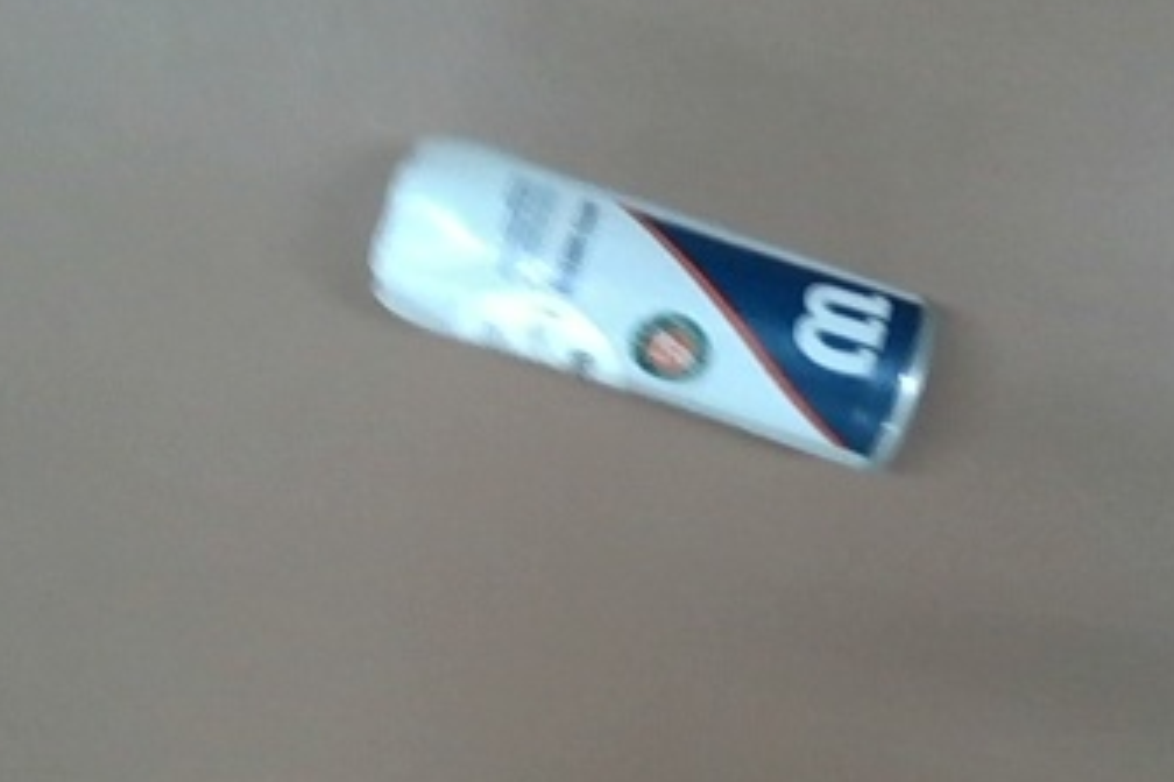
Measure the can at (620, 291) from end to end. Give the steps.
True span ≈ 21.3 cm
Endpoints: (385, 213), (922, 392)
Span in the image = √((922 − 385)² + (392 − 213)²) = 566 px
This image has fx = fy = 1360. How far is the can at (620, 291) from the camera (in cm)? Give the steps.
Distance from the camera = focal length × true span / span in the image = 1360 × 21.3 / 566 = 51.2 cm
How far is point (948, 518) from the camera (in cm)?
60.7
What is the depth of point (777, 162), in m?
0.575
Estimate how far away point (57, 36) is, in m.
0.555
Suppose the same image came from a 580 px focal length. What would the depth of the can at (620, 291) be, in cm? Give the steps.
Distance from the camera = focal length × true span / span in the image = 580 × 21.3 / 566 = 21.8 cm
